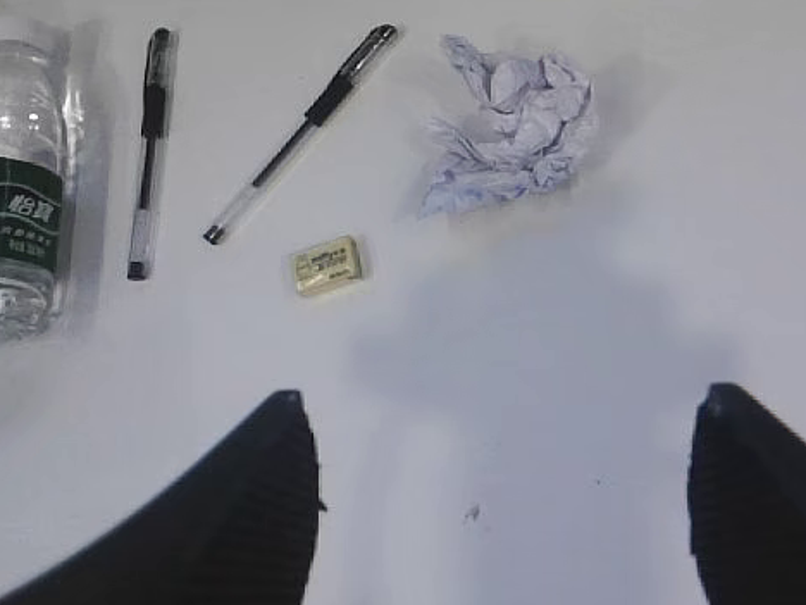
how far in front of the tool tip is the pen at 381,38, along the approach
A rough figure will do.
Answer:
Roughly 36 centimeters.
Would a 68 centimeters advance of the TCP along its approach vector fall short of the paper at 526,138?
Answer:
No.
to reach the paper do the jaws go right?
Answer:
Yes.
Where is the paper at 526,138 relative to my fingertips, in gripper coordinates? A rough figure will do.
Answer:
Right: 2 centimeters, down: 5 centimeters, forward: 28 centimeters.
